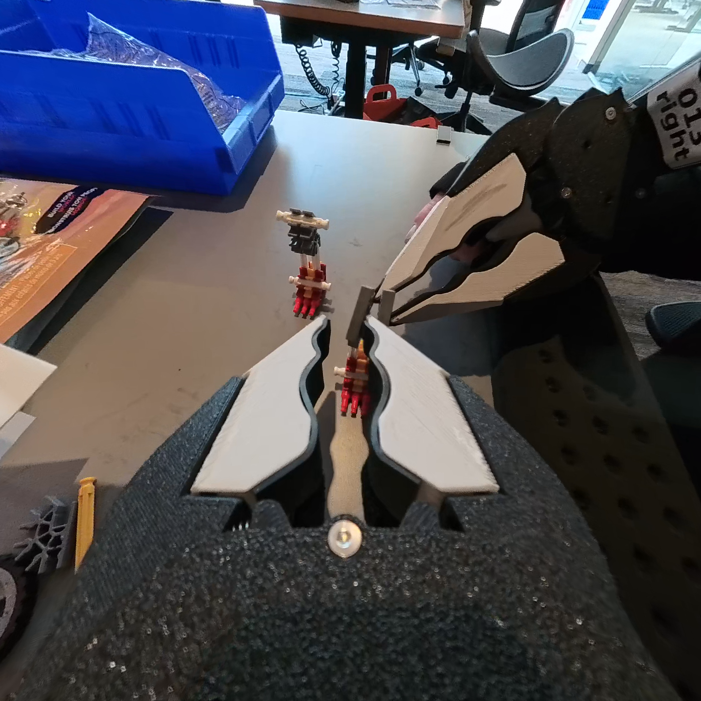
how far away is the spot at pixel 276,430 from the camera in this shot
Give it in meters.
It's about 0.076 m away.
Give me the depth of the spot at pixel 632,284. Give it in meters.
It's 1.344 m away.
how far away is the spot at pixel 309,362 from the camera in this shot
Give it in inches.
The camera is 4.0 in from the spot at pixel 309,362.
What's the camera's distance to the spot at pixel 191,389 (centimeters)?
I'd say 19.3 cm.
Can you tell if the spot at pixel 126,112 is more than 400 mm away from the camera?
no
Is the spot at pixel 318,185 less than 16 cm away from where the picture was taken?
no
